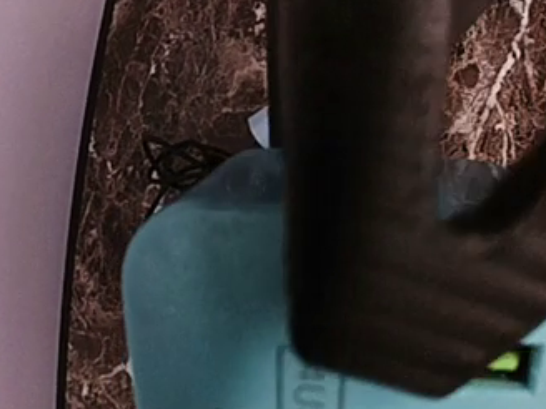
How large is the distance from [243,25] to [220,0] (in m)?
0.04

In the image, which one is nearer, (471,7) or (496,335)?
(496,335)

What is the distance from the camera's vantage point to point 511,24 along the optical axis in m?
0.34

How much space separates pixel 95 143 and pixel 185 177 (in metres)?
0.12

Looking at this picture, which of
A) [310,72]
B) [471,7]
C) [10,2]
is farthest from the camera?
[10,2]

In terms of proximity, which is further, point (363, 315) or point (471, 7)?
point (471, 7)

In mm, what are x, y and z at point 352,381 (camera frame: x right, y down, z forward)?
(8, 17, 54)

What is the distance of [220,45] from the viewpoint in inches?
17.64

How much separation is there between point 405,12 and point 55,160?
0.54m

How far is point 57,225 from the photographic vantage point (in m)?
0.53

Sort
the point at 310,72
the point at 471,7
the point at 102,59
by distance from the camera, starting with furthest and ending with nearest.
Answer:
the point at 102,59 > the point at 471,7 > the point at 310,72

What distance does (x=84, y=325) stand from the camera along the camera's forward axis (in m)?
0.49

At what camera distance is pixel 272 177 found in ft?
0.20

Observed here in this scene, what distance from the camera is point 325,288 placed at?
4.7 centimetres

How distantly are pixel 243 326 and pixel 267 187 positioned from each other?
1.4 centimetres

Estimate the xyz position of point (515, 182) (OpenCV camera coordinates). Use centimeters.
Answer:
(2.0, -0.2, 4.3)

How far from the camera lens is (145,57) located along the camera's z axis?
48.8 centimetres

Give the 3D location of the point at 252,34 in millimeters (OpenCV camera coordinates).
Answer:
(-16, -133, 434)

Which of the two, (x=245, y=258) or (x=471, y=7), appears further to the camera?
(x=471, y=7)

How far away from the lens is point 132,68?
0.49 metres

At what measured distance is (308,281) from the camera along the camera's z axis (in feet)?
0.15

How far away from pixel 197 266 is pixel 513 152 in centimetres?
31.9
